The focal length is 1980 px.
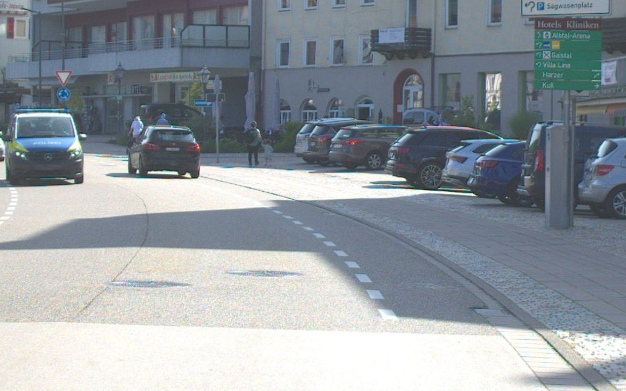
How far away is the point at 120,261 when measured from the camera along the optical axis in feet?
73.9

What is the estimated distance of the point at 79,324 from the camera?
617 inches

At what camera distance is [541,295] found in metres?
19.8

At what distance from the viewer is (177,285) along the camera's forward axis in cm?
1952

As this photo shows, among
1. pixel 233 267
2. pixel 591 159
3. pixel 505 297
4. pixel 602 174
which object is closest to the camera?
pixel 505 297

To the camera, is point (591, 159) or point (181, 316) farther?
point (591, 159)

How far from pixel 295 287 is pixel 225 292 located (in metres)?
1.21

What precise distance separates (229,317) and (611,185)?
21.0m

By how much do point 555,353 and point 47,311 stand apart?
14.9ft

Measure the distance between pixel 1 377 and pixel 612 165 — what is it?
83.6 ft

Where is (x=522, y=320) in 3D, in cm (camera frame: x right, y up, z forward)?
(183, -108, 1726)

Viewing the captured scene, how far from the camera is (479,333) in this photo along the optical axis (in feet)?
51.9

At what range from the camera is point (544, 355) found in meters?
14.5

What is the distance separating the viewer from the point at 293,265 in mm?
22566

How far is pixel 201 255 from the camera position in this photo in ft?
78.5

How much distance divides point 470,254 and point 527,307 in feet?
24.3

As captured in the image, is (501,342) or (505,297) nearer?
(501,342)

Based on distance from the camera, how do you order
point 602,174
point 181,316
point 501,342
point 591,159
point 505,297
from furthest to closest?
point 602,174, point 591,159, point 505,297, point 181,316, point 501,342

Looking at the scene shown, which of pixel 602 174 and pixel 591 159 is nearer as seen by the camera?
pixel 591 159

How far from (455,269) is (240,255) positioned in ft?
9.23

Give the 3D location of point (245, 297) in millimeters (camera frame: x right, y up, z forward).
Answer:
(-625, -947, 18425)

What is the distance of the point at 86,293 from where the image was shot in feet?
60.2

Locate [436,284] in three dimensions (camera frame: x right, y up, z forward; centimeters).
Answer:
(130, -93, 2078)
